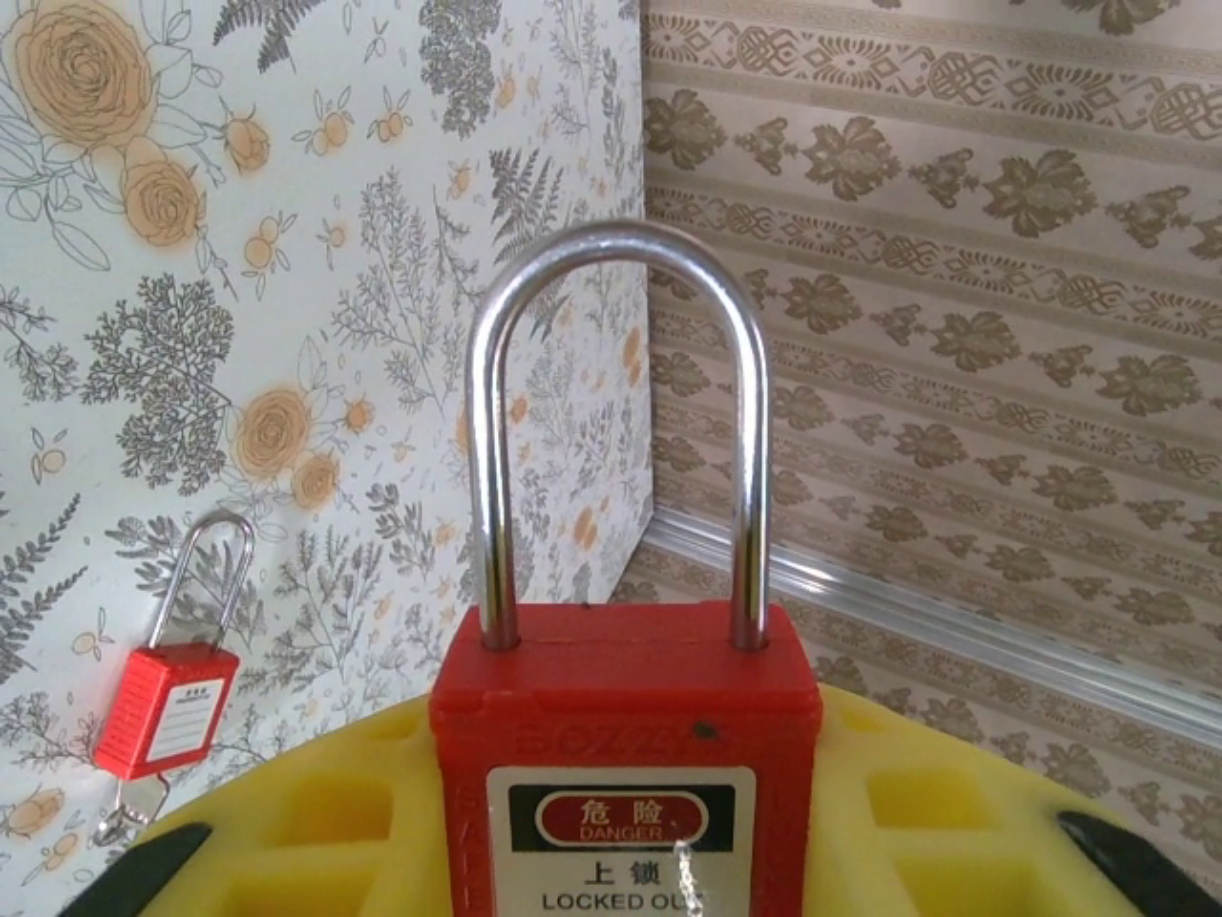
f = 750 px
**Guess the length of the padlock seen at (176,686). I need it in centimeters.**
Approximately 10.4cm

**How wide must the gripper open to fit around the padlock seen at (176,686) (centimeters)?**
Approximately 3.6cm

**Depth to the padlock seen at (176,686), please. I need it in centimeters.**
Approximately 28.6cm

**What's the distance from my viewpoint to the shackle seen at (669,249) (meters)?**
Approximately 0.075m

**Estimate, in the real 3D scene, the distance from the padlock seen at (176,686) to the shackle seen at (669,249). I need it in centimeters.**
Approximately 29.5cm

